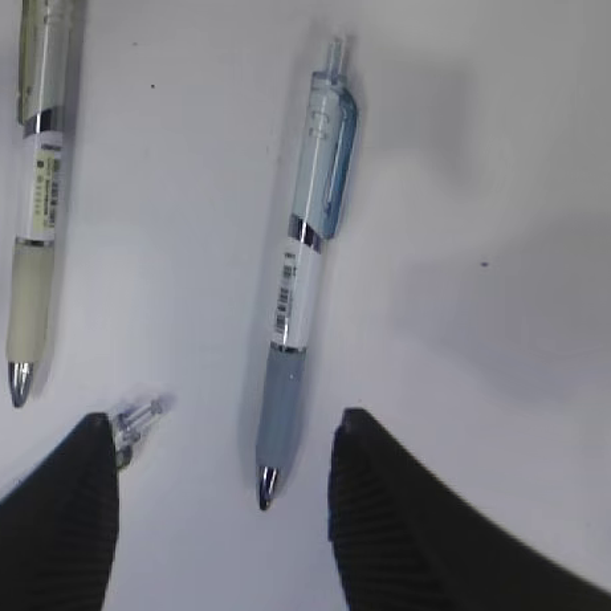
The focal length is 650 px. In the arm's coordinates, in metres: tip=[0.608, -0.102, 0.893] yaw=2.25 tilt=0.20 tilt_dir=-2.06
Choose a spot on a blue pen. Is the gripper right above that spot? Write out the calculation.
Blue pen: at (301, 272)
Going straight down, the gripper lands at: (237, 302)
Error right in the picture ~ 0.020 m
Error up in the picture ~ 0.012 m
Picture right, in the arm's axes = (cos(yaw), sin(yaw)) = (cos(2.25), sin(2.25)) = (-0.628, 0.778)
Picture up, in the arm's axes = (-sin(yaw), cos(yaw)) = (-0.778, -0.628)
Move = error right * picture right + error up * picture up = 0.020 * (-0.628, 0.778) + 0.012 * (-0.778, -0.628) = (-0.022, 0.008) m
Goal = tip + move = (0.608, -0.102) + (-0.022, 0.008) = (0.586, -0.094) m
Distance to move = sqrt((-0.022)**2 + 0.008**2) = 0.023 m
Lined up (within 0.02 m)? 0.023 >= 0.02, so no
